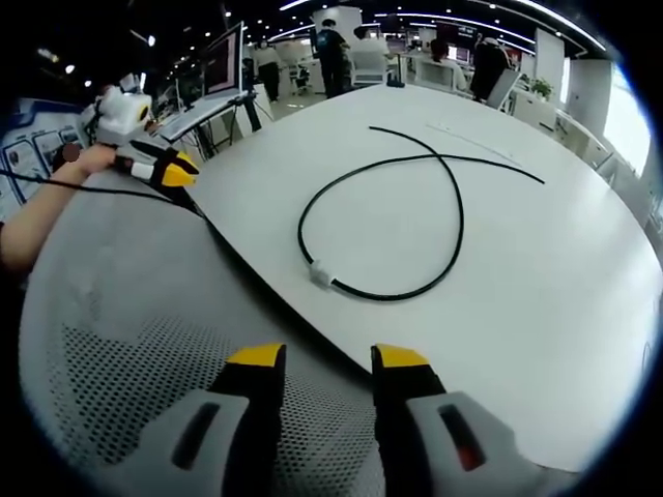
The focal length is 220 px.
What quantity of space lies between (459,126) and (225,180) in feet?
2.17

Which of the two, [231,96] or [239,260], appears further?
[231,96]

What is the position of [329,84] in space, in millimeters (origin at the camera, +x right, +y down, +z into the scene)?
(-25, -2643, 2718)

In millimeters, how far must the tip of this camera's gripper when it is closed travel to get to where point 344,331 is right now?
95

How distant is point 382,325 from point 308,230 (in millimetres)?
168

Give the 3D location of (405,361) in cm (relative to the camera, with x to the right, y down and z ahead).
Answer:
(3.4, 5.0, 8.7)

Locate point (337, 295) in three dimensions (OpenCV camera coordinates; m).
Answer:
(0.006, 0.049, 0.244)

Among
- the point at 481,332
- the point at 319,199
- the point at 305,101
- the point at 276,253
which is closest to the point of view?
the point at 481,332

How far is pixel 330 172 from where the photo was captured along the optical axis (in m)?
0.39

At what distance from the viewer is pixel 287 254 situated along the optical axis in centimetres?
28.9

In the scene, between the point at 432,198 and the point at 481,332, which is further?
the point at 432,198

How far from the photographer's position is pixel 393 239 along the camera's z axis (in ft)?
0.92

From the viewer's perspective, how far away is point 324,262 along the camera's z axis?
273 millimetres

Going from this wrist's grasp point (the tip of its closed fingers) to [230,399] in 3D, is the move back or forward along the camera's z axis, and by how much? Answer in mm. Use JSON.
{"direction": "back", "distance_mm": 69}

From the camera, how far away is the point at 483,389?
0.15m

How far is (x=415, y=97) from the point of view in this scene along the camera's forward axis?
2.298 feet

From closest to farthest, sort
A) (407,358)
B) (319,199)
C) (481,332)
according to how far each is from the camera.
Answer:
(407,358) → (481,332) → (319,199)

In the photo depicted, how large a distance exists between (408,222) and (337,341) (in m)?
0.19

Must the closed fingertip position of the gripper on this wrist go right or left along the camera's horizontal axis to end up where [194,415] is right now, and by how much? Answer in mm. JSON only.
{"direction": "left", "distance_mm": 47}

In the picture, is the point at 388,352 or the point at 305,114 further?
the point at 305,114

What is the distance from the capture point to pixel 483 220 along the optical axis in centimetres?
27.9

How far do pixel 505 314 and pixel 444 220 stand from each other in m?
0.16

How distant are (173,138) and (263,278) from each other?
0.46 metres

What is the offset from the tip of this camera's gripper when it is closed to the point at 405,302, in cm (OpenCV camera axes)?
(7.7, -0.6, 10.2)

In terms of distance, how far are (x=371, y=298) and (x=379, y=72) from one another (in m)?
3.12

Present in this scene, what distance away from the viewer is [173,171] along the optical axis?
0.22 meters

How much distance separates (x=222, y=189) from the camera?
42.2 centimetres
